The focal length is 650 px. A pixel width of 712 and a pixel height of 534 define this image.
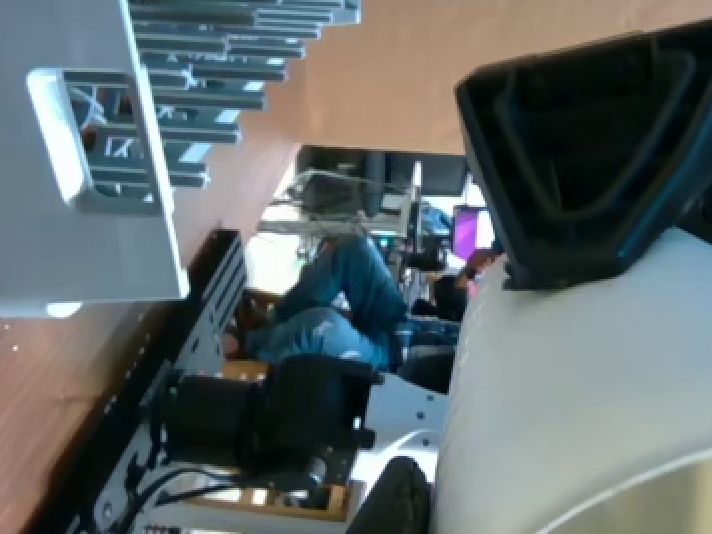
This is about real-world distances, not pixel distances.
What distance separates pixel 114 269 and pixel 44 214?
0.037 metres

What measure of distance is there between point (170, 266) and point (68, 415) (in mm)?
163

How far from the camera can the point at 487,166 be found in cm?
11.5

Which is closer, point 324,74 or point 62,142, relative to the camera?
point 62,142

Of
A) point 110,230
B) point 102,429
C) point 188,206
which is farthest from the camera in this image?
point 188,206

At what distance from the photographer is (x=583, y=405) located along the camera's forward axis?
0.071m

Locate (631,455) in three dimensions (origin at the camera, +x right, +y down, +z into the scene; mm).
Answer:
(26, 18, 59)

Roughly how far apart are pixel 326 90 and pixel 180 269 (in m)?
0.606

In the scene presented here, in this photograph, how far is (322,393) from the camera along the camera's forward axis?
44.0cm

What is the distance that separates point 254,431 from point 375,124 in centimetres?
53.7

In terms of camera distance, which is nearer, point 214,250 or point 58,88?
point 58,88

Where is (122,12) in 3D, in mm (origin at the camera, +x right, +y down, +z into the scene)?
(-83, -91, 240)

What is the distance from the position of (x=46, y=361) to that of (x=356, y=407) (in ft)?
0.615

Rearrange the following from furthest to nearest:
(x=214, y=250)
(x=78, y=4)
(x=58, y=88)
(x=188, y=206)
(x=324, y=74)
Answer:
(x=324, y=74), (x=214, y=250), (x=188, y=206), (x=58, y=88), (x=78, y=4)

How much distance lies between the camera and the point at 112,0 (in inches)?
9.31

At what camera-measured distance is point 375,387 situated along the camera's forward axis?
0.448m

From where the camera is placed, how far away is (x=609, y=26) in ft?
2.543

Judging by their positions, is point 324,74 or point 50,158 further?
point 324,74

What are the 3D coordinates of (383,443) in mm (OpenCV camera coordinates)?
(19, 115, 425)

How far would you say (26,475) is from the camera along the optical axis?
371 millimetres

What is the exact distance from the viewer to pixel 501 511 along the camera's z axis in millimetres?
65

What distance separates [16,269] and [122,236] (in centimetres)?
5.6

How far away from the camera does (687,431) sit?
0.193ft
